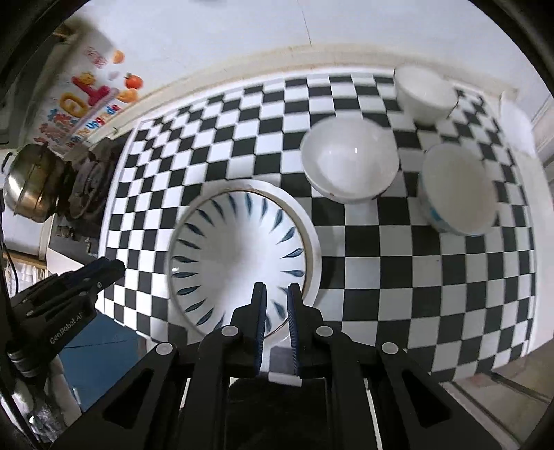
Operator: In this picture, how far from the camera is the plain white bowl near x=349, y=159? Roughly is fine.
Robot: 258mm
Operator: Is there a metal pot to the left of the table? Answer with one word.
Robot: Yes
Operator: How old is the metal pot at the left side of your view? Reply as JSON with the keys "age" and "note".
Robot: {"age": null, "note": "The pot's age can't be told from the photo."}
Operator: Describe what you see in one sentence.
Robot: Several white bowls, one of them patterned with blue marks, sit on a black-and-white checked tablecloth, with a metal pot off to the left and black gripper parts in the foreground.
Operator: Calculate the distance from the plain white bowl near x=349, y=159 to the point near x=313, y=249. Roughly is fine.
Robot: 141mm
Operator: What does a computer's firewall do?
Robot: Filters network traffic to block unwanted connections
